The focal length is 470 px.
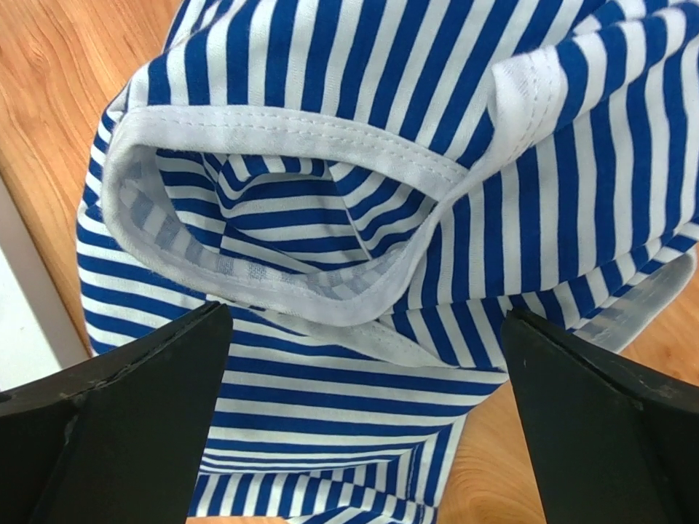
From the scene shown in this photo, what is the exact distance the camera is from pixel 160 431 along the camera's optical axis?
0.103m

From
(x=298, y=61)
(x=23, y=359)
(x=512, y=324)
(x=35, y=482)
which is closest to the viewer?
(x=35, y=482)

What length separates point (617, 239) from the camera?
11.8 centimetres

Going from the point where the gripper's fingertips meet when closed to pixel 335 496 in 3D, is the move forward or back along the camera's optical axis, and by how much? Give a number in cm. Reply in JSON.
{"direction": "forward", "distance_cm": 5.4}

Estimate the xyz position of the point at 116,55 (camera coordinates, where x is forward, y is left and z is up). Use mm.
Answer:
(197, 97, 86)

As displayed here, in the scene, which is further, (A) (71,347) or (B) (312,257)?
(A) (71,347)

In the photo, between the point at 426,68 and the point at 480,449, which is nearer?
the point at 426,68

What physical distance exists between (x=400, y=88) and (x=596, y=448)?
8.6 cm

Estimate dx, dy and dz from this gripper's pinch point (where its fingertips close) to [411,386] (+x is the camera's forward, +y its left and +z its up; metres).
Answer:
(0.022, -0.018, -0.029)

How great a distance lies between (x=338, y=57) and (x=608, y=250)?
83 millimetres

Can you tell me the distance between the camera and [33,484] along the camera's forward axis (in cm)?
6.6

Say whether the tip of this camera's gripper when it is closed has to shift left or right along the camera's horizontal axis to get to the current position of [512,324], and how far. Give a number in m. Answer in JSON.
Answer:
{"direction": "right", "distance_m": 0.042}

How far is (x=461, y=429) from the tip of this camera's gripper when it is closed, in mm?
87

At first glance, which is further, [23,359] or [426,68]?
[23,359]

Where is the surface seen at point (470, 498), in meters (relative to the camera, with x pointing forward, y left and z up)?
(0.213, -0.056, -0.109)

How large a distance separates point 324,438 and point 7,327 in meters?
0.140

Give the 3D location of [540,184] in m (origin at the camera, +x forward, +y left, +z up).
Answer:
(0.115, -0.048, 0.019)

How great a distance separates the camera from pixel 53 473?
7.0cm

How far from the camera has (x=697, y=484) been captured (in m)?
0.060

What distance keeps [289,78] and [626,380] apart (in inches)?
3.68

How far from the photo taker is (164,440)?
105mm

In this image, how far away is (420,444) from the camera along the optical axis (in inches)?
7.90

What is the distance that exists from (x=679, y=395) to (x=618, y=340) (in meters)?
0.097

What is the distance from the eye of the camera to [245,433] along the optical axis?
0.177m

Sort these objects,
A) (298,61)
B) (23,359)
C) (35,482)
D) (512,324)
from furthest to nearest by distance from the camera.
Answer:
(23,359) > (512,324) > (298,61) > (35,482)

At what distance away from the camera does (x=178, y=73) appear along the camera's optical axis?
0.358 feet

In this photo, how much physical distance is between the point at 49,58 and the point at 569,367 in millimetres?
229
